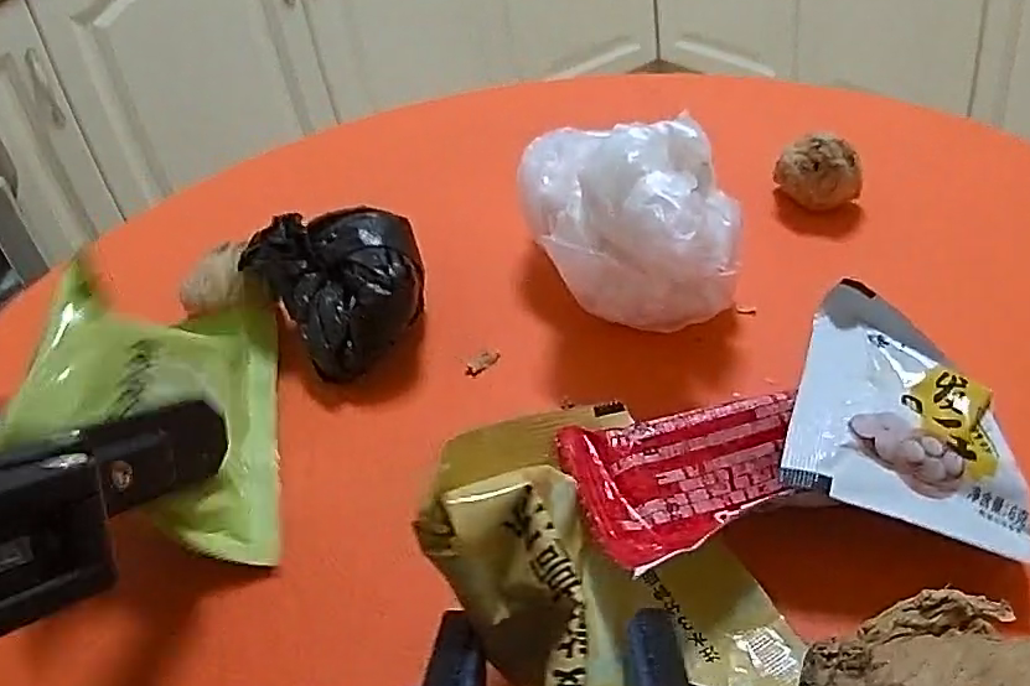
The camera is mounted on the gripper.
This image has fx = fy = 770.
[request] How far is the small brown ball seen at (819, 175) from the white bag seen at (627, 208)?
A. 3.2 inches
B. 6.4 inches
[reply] A
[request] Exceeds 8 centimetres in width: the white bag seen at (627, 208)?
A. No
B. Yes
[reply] A
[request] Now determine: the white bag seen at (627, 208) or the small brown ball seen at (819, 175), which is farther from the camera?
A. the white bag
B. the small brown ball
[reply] B
